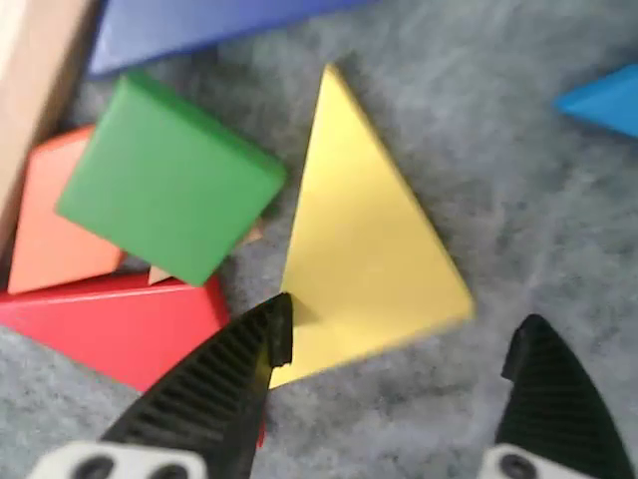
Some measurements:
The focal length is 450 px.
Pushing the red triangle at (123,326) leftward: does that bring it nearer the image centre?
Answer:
no
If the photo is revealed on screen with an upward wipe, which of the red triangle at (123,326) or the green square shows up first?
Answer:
the red triangle
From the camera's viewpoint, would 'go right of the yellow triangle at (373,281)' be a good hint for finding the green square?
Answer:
no
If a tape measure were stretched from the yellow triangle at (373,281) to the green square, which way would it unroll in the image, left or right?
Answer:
left
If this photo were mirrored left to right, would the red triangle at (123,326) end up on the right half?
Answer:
yes
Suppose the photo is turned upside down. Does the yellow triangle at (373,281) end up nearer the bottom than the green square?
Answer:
no
